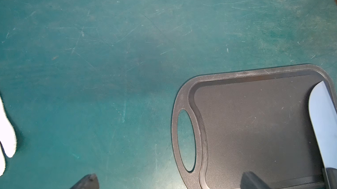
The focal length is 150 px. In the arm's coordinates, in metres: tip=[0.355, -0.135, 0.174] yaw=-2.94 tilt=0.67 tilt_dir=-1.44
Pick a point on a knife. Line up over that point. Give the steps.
Knife: pixel (328, 130)
Where the gripper would land: (165, 139)
Offset right in the image ≈ 0.293 m
Offset up in the image ≈ 0.012 m
Image right, in the arm's axes = (cos(yaw), sin(yaw)) = (cos(-2.94), sin(-2.94)) = (-0.980, -0.200)
Image up, in the arm's axes = (-sin(yaw), cos(yaw)) = (0.200, -0.980)
Move = offset right · image right + offset up · image up = 0.293 · (-0.980, -0.200) + 0.012 · (0.200, -0.980) = (-0.285, -0.070) m
New position = tip + move = (0.355, -0.135) + (-0.285, -0.070) = (0.070, -0.205) m
Distance to move = √((-0.285)² + (-0.070)²) = 0.293 m
Lined up before the move (within 0.02 m)? 0.293 ≥ 0.02, so no
